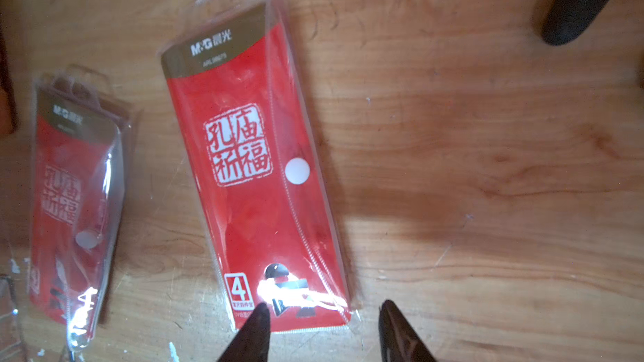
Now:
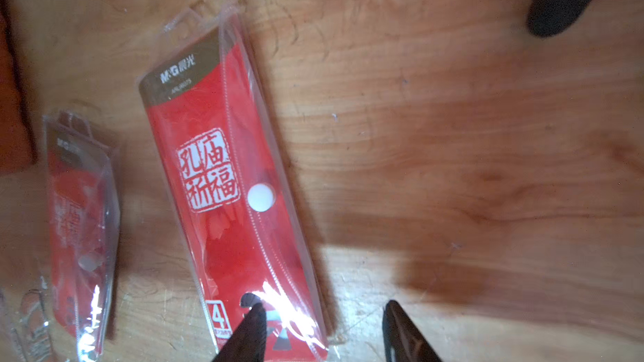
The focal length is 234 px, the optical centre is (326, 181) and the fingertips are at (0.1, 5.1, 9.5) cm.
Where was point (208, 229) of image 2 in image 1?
[235, 203]
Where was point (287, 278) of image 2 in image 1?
[314, 250]
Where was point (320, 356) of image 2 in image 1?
[340, 320]
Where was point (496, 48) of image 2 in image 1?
[514, 51]
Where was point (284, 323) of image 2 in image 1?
[309, 292]
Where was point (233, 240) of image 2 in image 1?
[261, 214]
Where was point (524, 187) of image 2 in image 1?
[527, 168]
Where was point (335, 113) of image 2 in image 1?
[369, 97]
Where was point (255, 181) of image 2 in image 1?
[290, 157]
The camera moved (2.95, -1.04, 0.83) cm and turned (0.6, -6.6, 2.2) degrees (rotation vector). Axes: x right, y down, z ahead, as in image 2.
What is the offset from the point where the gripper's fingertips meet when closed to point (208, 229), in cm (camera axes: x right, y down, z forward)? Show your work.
In image 1: (235, 203)
Lens distortion: small
With the camera's turn undone = (235, 203) rotated by (-0.6, 6.6, -2.2) degrees = (266, 207)
Parallax in x = 266 − 208 = 58 px
Pixels from centre = 266 − 326 = -60 px
Depth = (focal length × move right − pixels from centre × move ahead) / parallax = (234 × 2.95 − (-60) × 0.83) / 58 = (690.3 − (-49.8)) / 58 = 740.1 / 58 = 12.8 cm
Right of the camera = (x − centre x) × depth / focal length = (208 − 326) × 12.8 / 234 = -6.5 cm
Down from the camera = (y − centre y) × depth / focal length = (229 − 181) × 12.8 / 234 = 2.6 cm
Offset = (right, down, depth) − fingertips = (-6.5, 2.6, 12.8) − (0.1, 5.1, 9.5) = (-6.6, -2.5, 3.3) cm
Between the fingers? no
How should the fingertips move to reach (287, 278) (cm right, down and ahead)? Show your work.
In image 1: (314, 250)
Lens distortion: small
With the camera's turn undone = (314, 250) rotated by (-0.6, 6.6, -2.2) degrees = (344, 253)
Parallax in x = 344 − 287 = 57 px
Pixels from centre = 344 − 326 = 18 px
Depth = (focal length × move right − pixels from centre × move ahead) / parallax = (234 × 2.95 − 18 × 0.83) / 57 = (690.3 − 14.94) / 57 = 675.36 / 57 = 11.8 cm
Right of the camera ≈ -2.0 cm
Down from the camera ≈ 4.6 cm
Offset = (right, down, depth) − fingertips = (-2.0, 4.6, 11.8) − (0.1, 5.1, 9.5) = (-2.1, -0.5, 2.3) cm
Between the fingers? no
